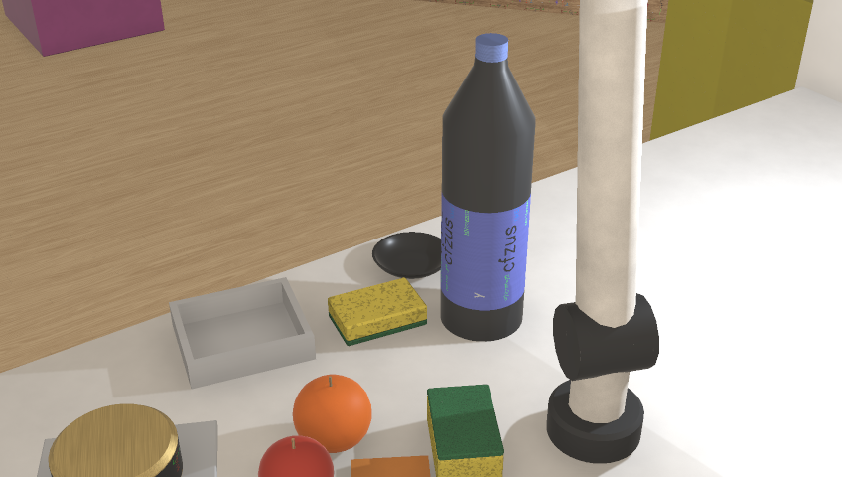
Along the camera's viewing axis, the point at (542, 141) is 3.248 m out.
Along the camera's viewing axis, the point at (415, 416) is 0.950 m out.
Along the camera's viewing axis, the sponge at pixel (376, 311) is 1.046 m out.
